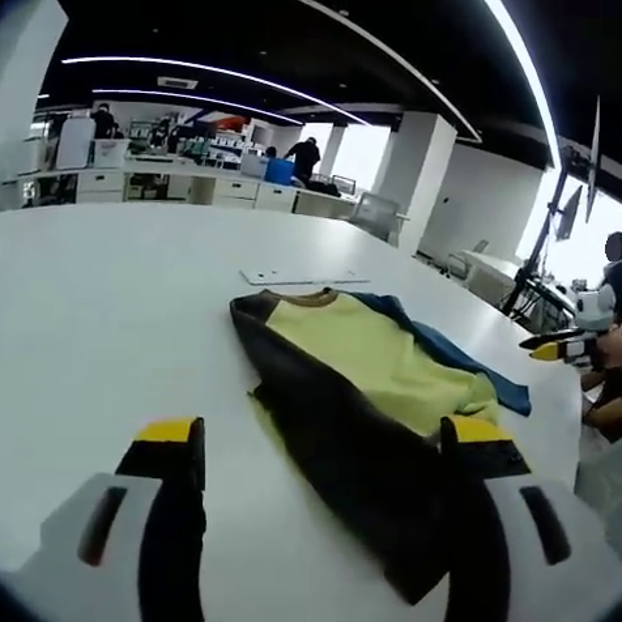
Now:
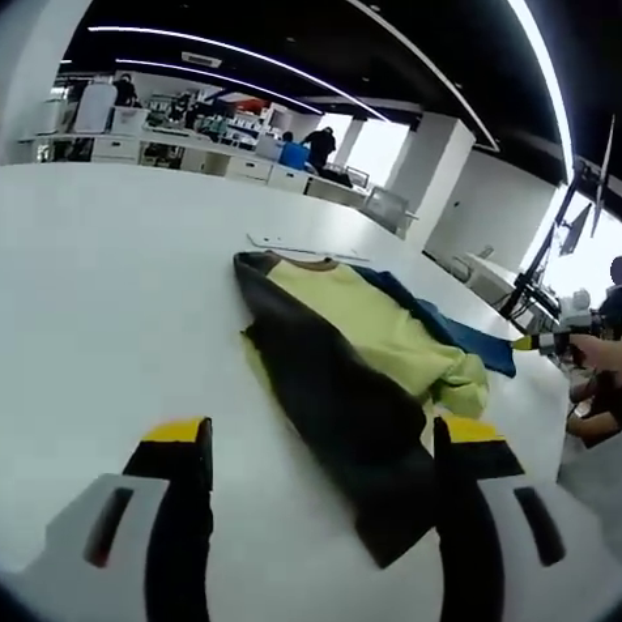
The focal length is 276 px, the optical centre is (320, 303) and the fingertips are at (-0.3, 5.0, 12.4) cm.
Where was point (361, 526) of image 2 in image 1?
[390, 573]
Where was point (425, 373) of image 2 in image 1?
[438, 407]
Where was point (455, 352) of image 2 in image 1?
[467, 376]
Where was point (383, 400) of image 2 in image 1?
[400, 453]
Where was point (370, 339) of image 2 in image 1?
[379, 378]
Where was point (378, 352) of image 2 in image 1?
[388, 394]
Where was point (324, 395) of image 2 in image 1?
[341, 454]
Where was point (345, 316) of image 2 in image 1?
[351, 356]
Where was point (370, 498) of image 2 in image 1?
[396, 549]
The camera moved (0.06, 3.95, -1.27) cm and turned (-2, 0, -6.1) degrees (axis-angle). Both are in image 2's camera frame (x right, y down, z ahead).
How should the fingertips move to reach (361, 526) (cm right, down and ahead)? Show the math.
In image 1: (390, 573)
Lens distortion: too large to triangulate
Depth by eye ≈ 13.7 cm
Right of the camera ≈ 2.7 cm
Down from the camera ≈ 14.8 cm
From the fingertips = (right, down, depth) - fingertips = (2.7, 14.8, 13.7) - (-0.3, 5.0, 12.4) = (3.0, 9.8, 1.3) cm
Would closing now pinch that exact spot? no
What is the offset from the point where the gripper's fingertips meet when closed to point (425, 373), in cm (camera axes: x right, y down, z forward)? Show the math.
In image 1: (438, 407)
Lens distortion: too large to triangulate
Depth by eye ≈ 25.7 cm
Right of the camera ≈ 10.6 cm
Down from the camera ≈ 7.0 cm
From the fingertips = (right, down, depth) - fingertips = (10.6, 7.0, 25.7) - (-0.3, 5.0, 12.4) = (10.9, 2.0, 13.3) cm
Would closing now pinch that exact spot? no
